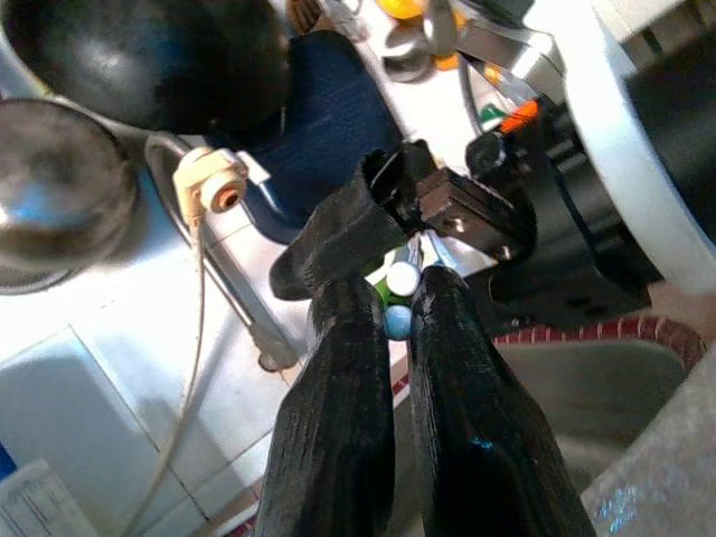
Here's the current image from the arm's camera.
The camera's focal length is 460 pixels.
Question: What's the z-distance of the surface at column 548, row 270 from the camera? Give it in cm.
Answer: 12 cm

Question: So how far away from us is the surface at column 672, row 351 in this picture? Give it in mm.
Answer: 316 mm

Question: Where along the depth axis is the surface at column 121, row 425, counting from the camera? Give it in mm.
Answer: 490 mm

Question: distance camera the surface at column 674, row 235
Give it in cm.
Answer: 9 cm

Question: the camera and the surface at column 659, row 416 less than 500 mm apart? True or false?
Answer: True

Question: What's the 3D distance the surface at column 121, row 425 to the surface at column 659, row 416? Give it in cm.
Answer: 50 cm

